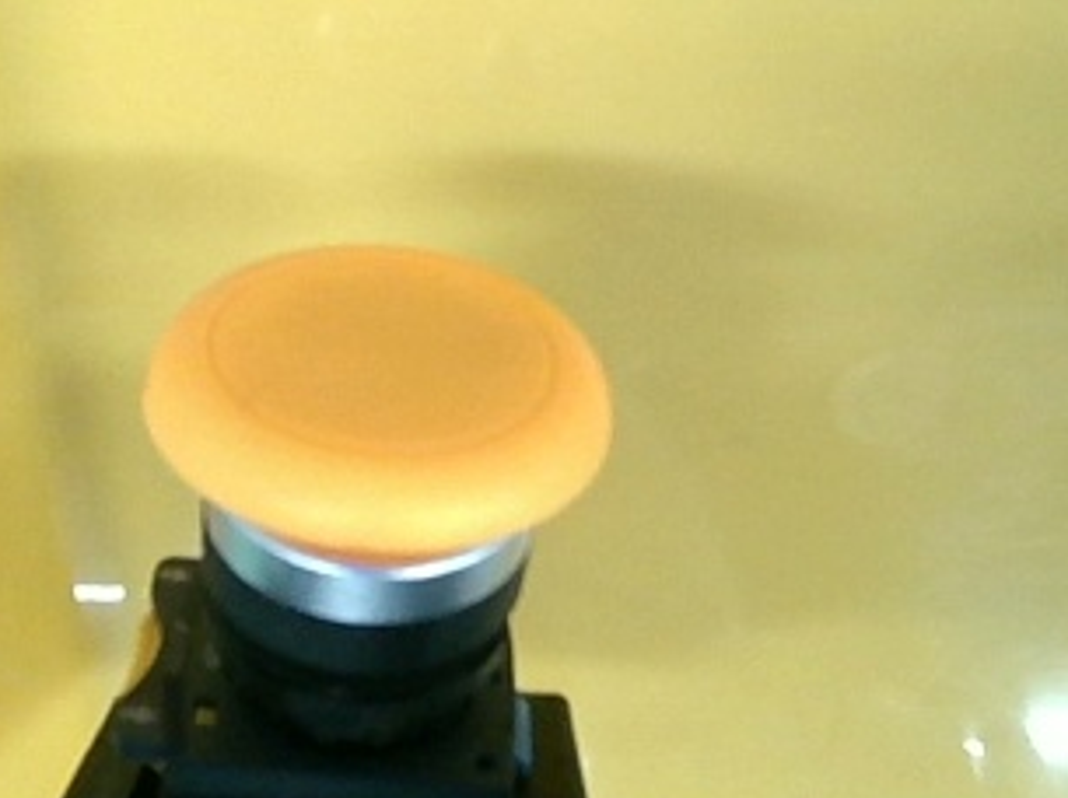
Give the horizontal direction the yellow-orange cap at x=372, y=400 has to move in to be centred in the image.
right
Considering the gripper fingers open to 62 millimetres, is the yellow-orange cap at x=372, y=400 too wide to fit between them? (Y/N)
N
